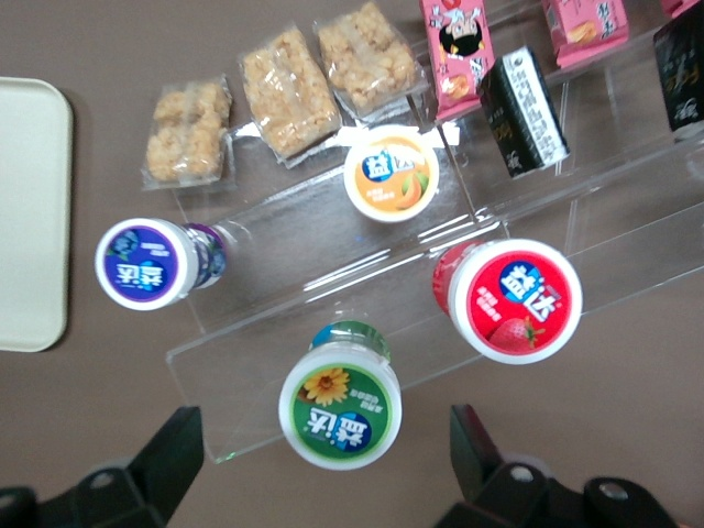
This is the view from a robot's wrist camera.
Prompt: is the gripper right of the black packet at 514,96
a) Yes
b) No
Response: b

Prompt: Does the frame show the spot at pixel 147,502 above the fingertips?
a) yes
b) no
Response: b

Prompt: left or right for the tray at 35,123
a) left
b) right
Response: a

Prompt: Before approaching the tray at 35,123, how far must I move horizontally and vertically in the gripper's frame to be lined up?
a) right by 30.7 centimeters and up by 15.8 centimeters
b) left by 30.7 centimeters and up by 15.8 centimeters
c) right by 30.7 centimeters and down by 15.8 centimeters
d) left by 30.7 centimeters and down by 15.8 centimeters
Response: b

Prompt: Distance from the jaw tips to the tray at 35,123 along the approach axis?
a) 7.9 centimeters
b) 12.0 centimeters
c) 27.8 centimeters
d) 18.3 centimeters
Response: c

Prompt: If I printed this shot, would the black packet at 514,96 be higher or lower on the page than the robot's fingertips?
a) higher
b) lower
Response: a

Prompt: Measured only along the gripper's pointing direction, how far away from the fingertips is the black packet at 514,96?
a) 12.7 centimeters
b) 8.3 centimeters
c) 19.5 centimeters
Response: a

